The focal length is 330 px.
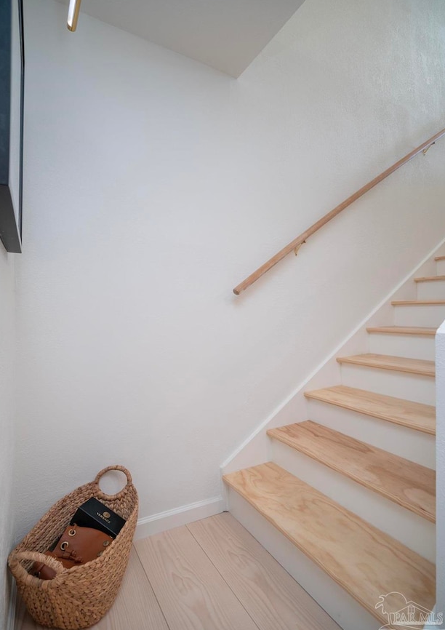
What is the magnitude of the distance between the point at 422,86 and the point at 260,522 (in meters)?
3.12

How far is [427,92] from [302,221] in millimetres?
1722

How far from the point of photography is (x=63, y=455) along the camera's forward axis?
132 cm

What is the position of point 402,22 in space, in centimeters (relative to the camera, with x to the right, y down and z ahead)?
(132, -214, 239)

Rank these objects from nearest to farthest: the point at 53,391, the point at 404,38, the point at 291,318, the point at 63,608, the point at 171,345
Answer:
the point at 63,608 < the point at 53,391 < the point at 171,345 < the point at 291,318 < the point at 404,38

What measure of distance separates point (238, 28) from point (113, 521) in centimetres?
202

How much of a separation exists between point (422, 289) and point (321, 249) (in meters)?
0.91

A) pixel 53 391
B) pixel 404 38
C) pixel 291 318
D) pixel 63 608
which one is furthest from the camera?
pixel 404 38

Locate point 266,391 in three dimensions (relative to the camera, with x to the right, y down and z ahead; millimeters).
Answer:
(235, 410, 1773)

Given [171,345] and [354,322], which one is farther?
[354,322]

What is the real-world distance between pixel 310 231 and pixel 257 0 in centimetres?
99

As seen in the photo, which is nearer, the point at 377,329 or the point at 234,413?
the point at 234,413

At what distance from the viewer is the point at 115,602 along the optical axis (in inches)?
46.2

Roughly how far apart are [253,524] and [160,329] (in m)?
0.96

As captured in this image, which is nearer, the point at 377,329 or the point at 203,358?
the point at 203,358

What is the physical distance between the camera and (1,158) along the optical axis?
0.53 meters

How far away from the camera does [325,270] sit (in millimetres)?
1976

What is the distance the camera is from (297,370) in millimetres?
1867

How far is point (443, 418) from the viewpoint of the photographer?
0.85 meters

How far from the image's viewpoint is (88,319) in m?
1.35

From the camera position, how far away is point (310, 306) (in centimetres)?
192

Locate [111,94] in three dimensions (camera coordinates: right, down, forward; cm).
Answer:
(-47, -94, 138)

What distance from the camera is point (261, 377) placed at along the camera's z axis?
5.76 feet
